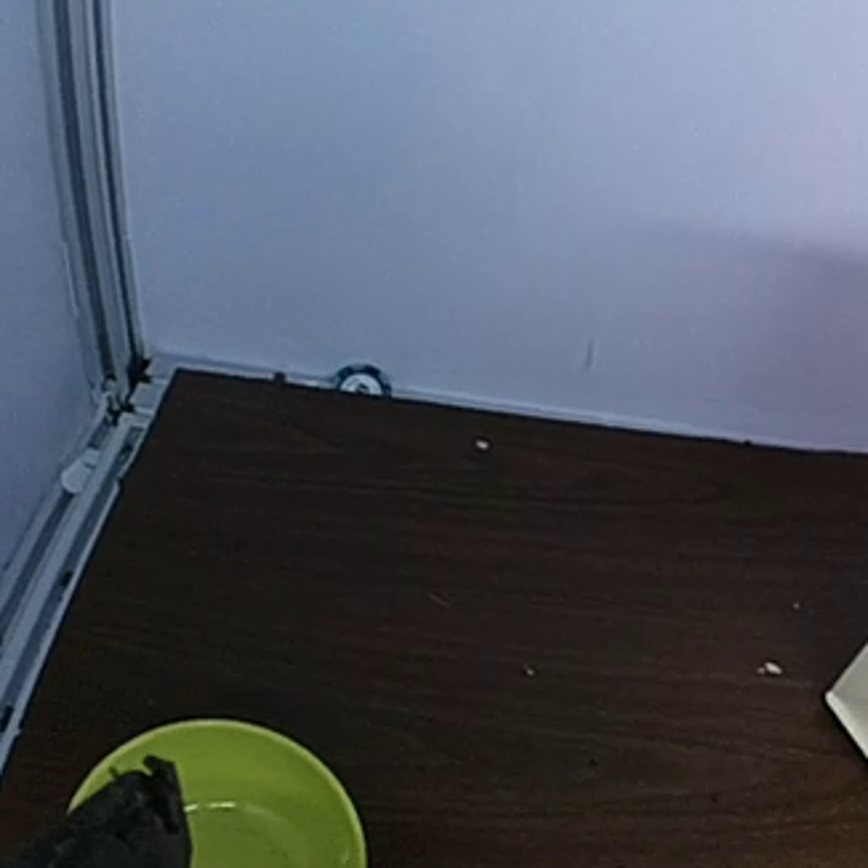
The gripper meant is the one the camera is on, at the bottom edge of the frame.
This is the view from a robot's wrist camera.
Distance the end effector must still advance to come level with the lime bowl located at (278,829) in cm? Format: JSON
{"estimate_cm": 14.7}

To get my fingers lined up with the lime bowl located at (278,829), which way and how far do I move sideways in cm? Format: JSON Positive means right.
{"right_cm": -10.9}

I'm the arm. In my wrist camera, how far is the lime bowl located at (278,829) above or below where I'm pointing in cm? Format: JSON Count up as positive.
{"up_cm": -21.3}

